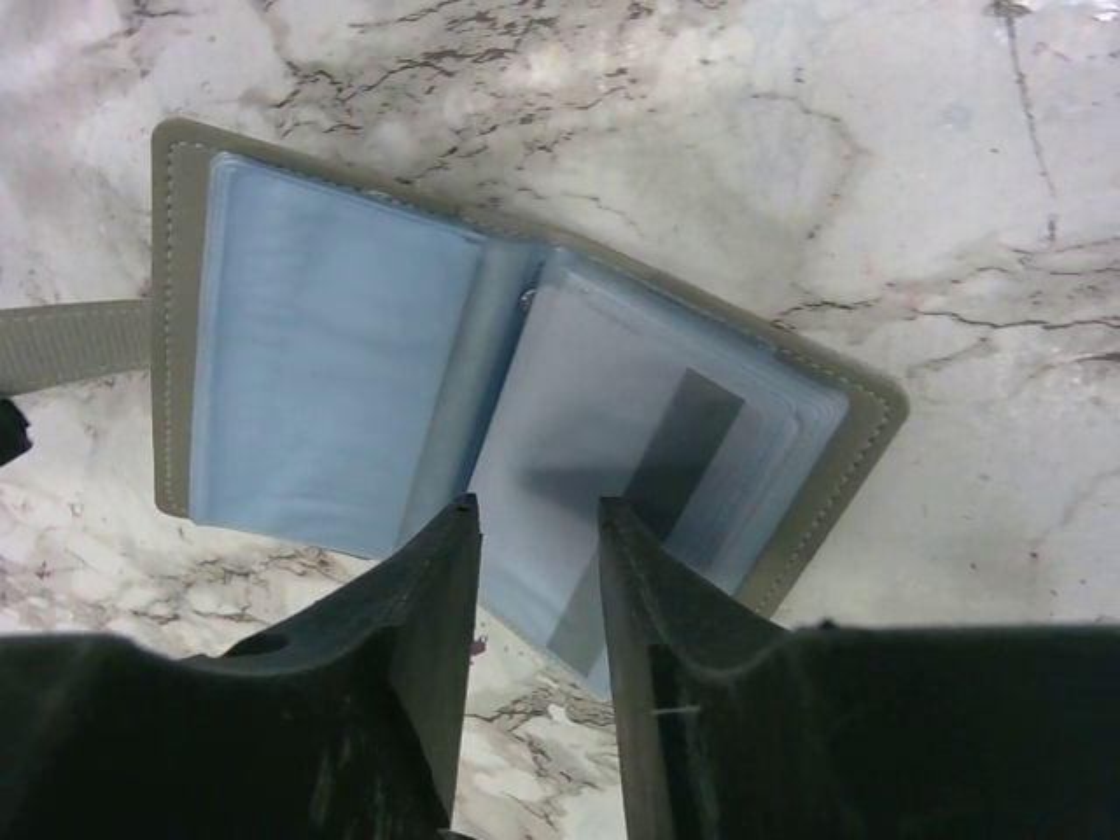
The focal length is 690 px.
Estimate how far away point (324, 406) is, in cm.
15.8
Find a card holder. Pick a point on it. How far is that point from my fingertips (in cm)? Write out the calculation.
Where the fingertips would meet: pixel (538, 515), depth ≈ 14.9 cm
Card holder: pixel (378, 350), depth ≈ 15.0 cm
Ahead = object depth - fingertip depth = 15.0 - 14.9 = 0.1 cm
Right of the fingertips ≈ -3.5 cm
Down from the fingertips ≈ -3.6 cm
Total distance = √(ahead² + right² + down²) = √(0.1² + (-3.5)² + (-3.6)²) = 5.0 cm
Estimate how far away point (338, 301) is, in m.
0.14
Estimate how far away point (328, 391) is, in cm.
15.6
